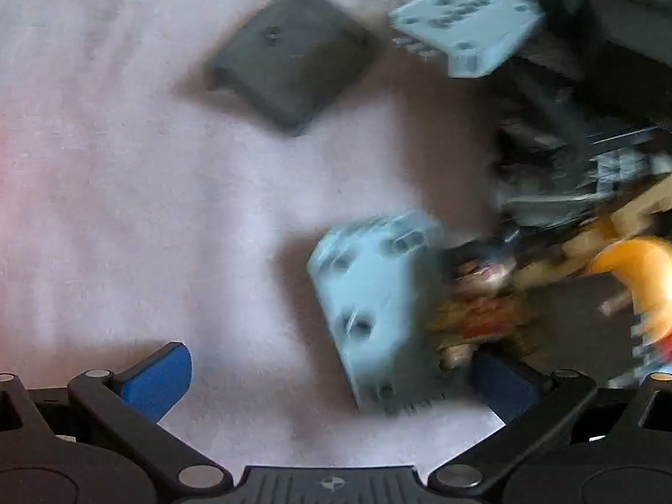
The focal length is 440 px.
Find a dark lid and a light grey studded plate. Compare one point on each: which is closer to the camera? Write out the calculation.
Dark lid: at (290, 57), depth: about 17.3 cm
Light grey studded plate: at (374, 303), depth: about 14.7 cm
Comparison: 14.7 < 17.3
Closer to the camera: light grey studded plate
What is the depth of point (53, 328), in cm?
15.9
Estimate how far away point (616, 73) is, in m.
0.118
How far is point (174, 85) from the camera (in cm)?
18.5
